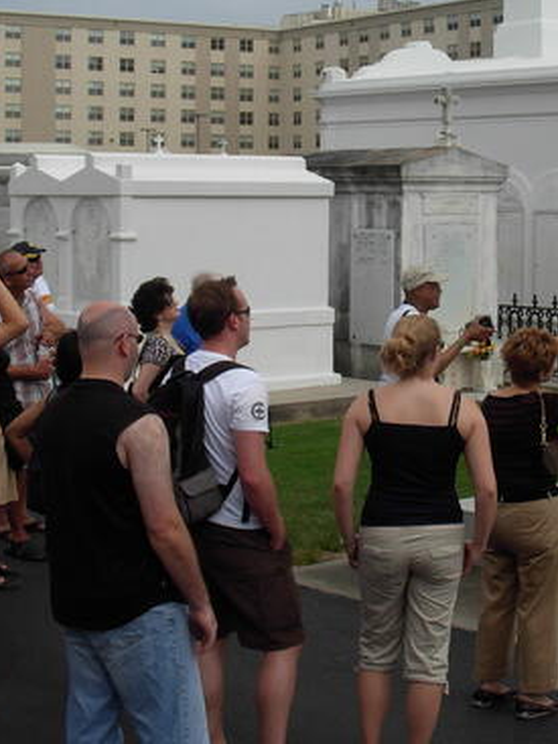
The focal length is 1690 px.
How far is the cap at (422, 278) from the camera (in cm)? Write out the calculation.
Edges: (401, 284), (444, 278)
Physical size ≈ 24.9 cm
Apparent size = √((444 - 401)² + (284 - 278)²) = 43 px
Depth = focal length × physical size / apparent size = 1690 × 24.9 / 43 = 978.6 cm
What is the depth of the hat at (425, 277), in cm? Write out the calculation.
Edges: (401, 284), (444, 278)
Physical size ≈ 25.0 cm
Apparent size = √((444 - 401)² + (284 - 278)²) = 43 px
Depth = focal length × physical size / apparent size = 1690 × 25.0 / 43 = 982.6 cm
